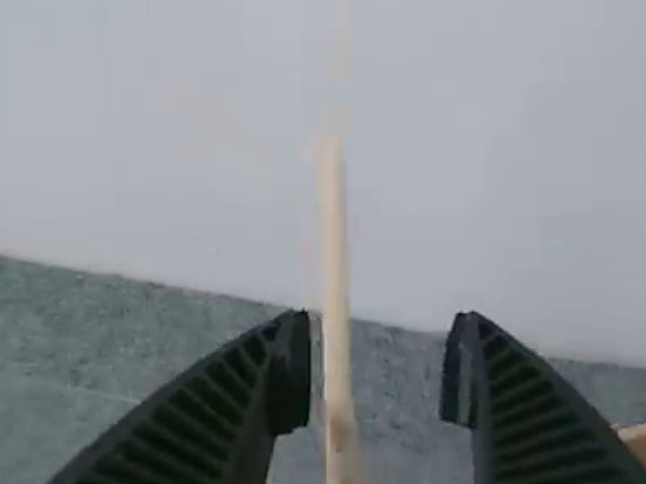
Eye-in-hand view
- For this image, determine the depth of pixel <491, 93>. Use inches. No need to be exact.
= 14
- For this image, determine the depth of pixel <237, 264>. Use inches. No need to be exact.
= 18
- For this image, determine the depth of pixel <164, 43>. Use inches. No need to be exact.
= 15
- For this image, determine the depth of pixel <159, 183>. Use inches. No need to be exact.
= 17
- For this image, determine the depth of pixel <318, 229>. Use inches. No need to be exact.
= 17
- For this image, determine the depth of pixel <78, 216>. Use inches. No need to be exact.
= 18
